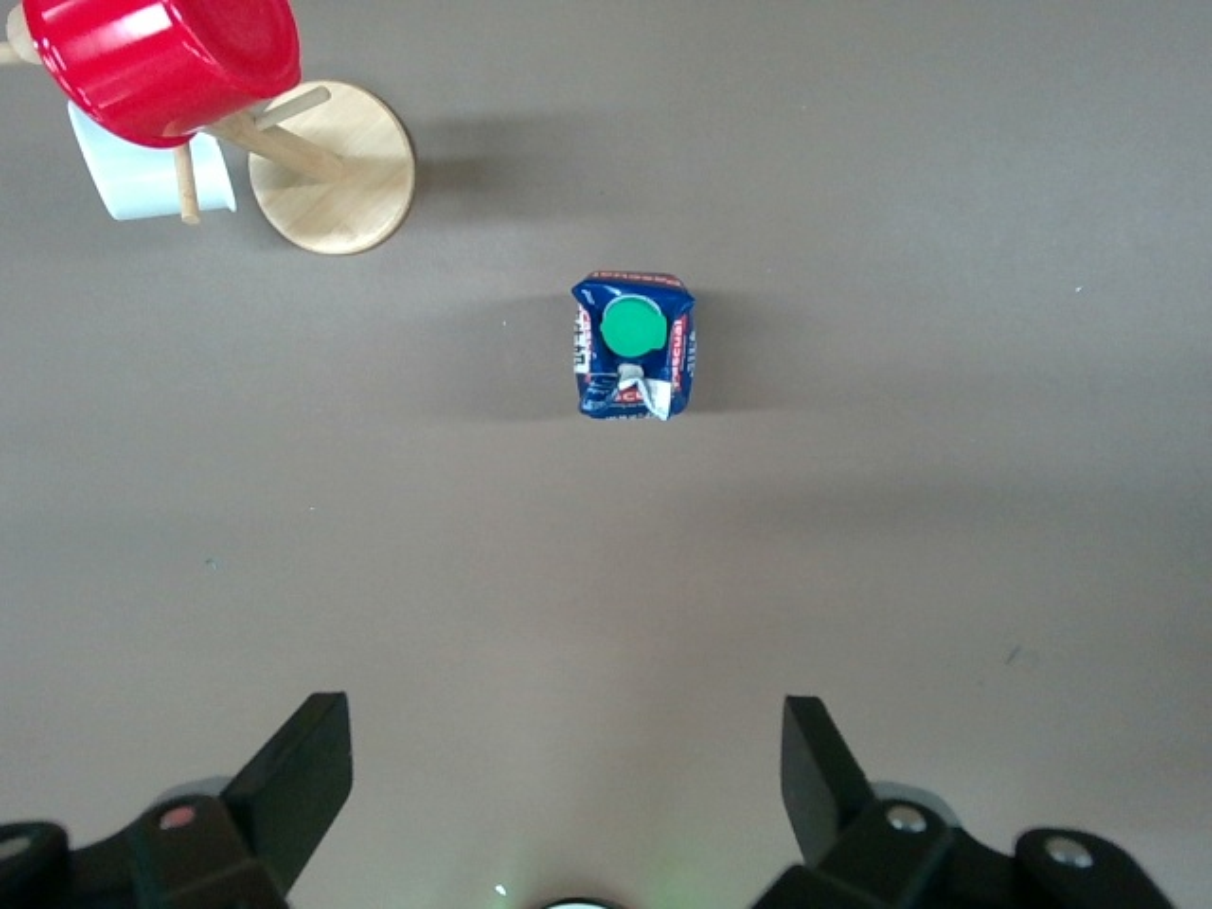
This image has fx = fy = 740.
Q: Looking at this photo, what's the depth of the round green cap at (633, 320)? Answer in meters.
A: 0.393
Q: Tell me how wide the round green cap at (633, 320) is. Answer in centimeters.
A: 3.5
